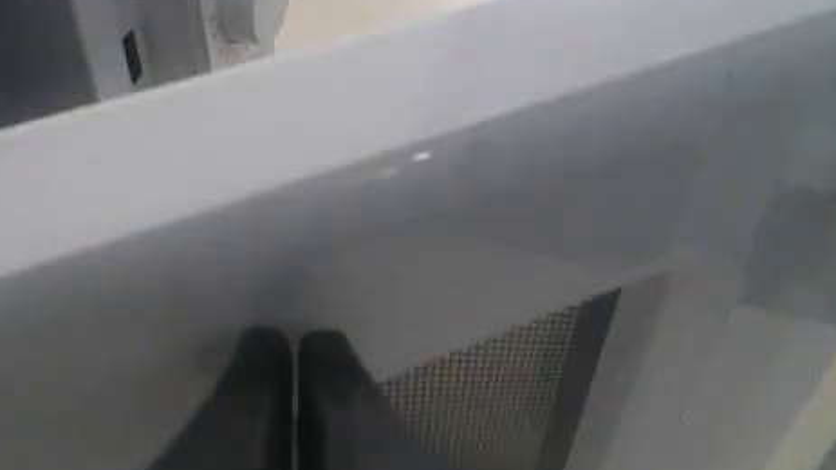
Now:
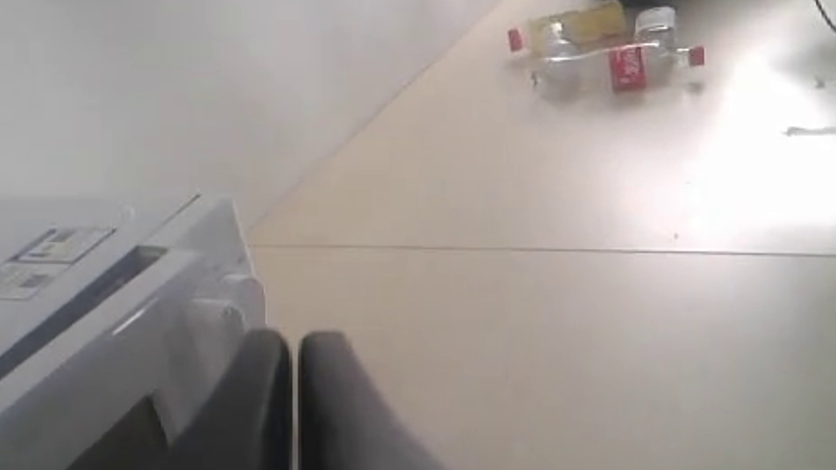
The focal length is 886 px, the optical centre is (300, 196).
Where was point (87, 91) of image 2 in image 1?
out of view
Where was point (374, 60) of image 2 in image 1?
out of view
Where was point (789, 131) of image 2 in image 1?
out of view
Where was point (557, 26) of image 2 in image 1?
out of view
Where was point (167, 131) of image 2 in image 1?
out of view
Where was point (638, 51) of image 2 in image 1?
out of view
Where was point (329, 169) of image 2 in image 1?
out of view
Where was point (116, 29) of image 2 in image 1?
out of view
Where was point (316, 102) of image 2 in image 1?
out of view
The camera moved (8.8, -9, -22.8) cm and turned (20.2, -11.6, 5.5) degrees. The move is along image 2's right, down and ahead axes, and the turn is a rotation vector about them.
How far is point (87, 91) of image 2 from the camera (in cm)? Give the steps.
Same point in image 1: out of view, so can't triangulate
Depth by eye ≈ 91.0 cm
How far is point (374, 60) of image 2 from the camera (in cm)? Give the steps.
Same point in image 1: out of view, so can't triangulate
Depth by eye ≈ 143.2 cm
